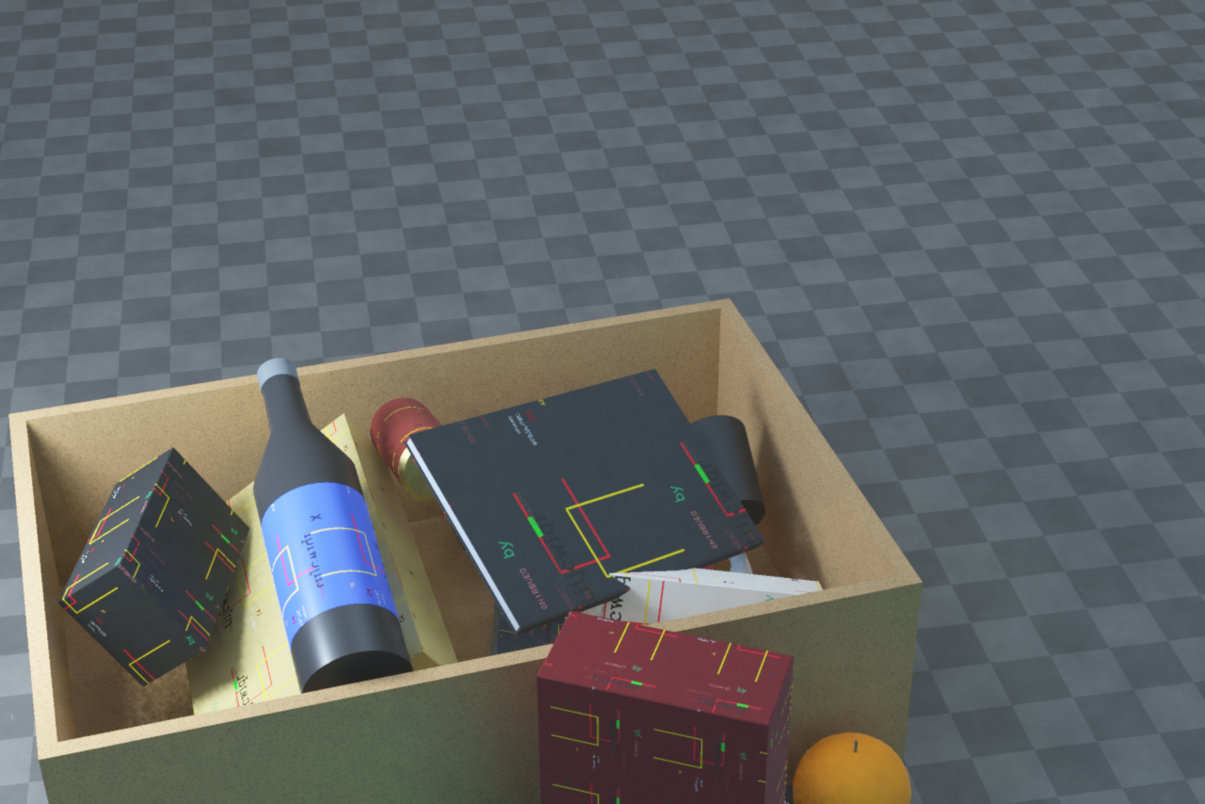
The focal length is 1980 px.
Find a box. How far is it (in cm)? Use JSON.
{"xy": [156, 568], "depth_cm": 142.1}
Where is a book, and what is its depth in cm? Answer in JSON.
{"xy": [581, 496], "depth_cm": 146.6}
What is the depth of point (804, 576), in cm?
158.7
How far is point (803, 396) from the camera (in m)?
1.876
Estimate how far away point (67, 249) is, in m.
2.117
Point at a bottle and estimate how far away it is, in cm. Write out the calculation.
Pixel: (322, 548)
Opposite edges: (263, 534), (367, 509)
Size in pixels = √((367 - 263)² + (534 - 509)²) = 107 px
Physical size ≈ 7.4 cm
Depth = focal length · physical size / size in pixels = 1980 · 7.4 / 107 = 136.9 cm
